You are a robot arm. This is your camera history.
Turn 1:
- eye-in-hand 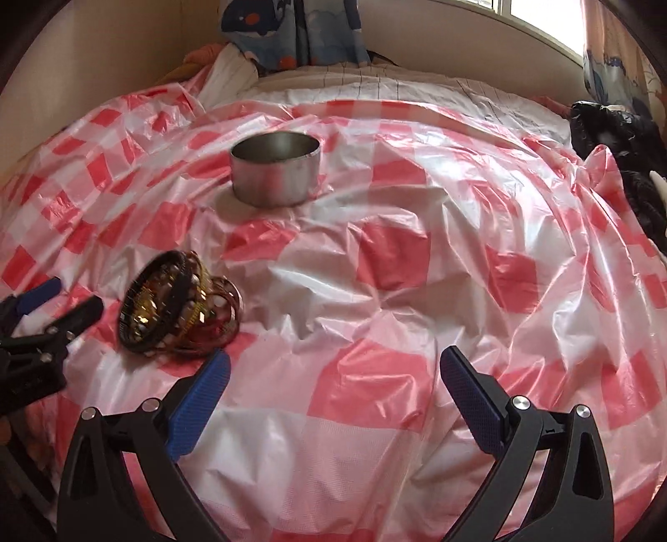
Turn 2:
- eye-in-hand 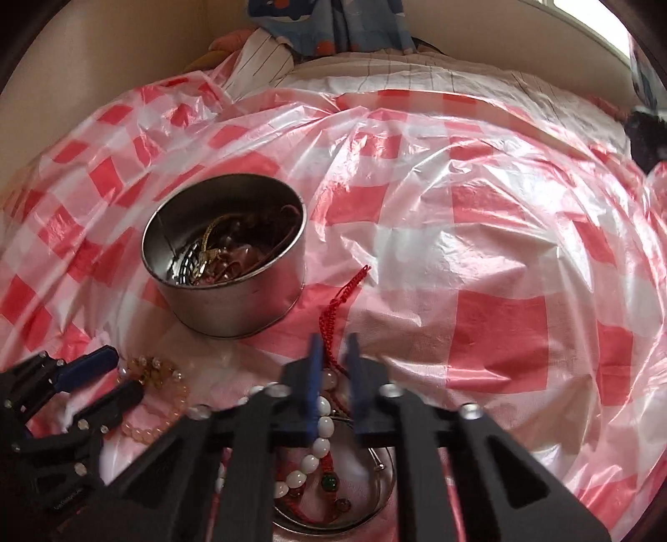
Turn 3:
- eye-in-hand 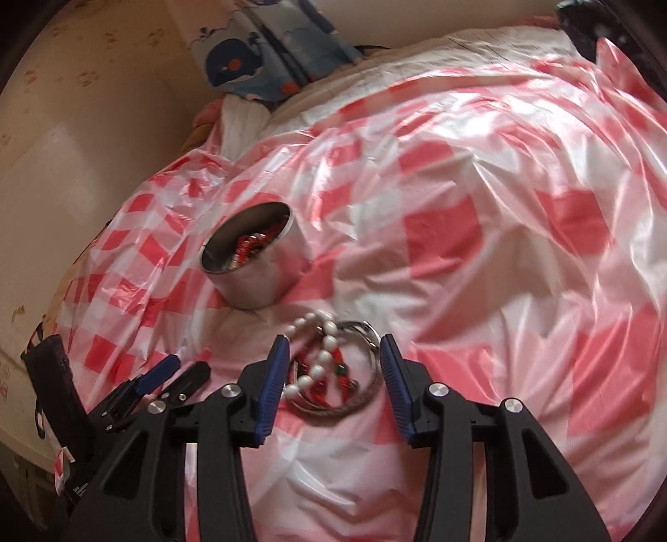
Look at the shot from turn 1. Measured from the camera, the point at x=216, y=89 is 51.2 cm away.
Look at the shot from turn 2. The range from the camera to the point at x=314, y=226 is 18.9 cm.
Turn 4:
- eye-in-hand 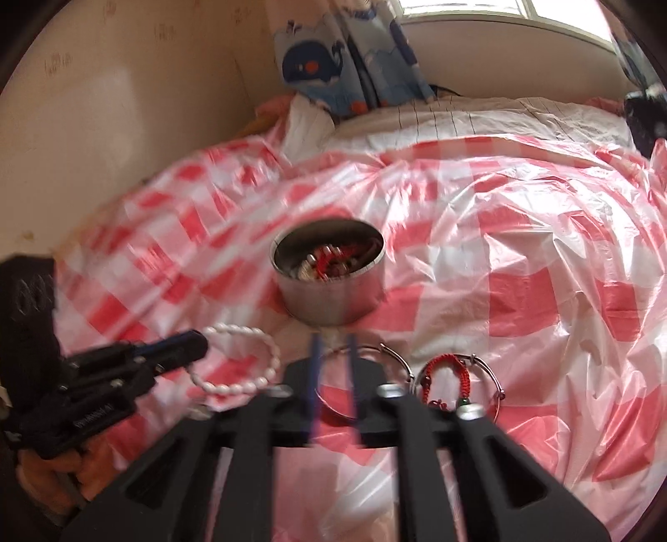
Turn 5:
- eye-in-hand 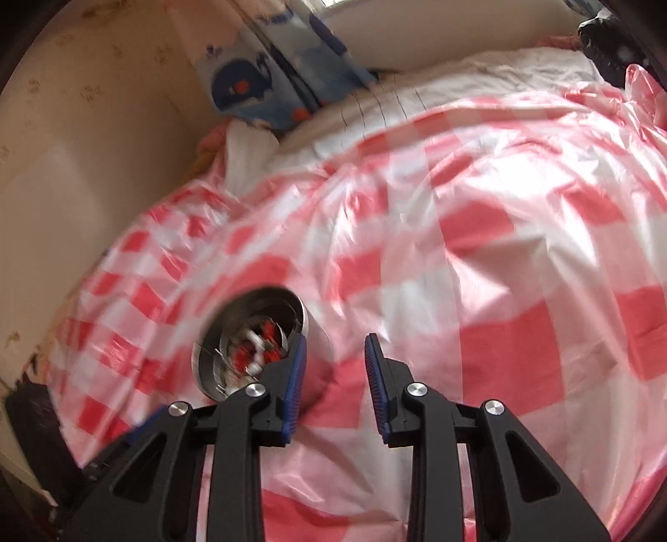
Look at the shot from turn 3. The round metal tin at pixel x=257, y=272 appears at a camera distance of 19.0 cm.
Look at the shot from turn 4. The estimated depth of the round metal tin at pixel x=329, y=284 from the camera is 18.1 cm.
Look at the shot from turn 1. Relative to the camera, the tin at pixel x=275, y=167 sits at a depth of 21.4 cm.
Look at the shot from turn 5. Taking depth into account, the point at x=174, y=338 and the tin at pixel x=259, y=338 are 18.8 cm apart.
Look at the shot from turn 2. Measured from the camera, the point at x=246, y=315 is 12.5 cm away.
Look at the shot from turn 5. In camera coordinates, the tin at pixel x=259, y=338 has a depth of 18.0 cm.
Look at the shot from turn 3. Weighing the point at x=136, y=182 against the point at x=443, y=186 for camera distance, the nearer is the point at x=443, y=186.
